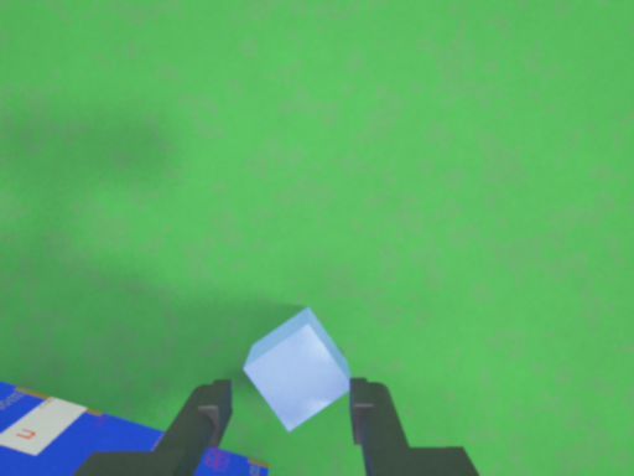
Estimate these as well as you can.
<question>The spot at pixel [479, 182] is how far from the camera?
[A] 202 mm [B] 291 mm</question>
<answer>A</answer>
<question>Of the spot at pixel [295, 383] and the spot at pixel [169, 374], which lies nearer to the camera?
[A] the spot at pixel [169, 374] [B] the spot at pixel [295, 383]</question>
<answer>B</answer>
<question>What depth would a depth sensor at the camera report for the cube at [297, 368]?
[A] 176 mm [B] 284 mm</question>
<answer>A</answer>
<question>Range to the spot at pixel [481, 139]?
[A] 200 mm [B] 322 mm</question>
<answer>A</answer>
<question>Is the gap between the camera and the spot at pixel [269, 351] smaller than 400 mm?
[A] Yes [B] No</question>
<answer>A</answer>
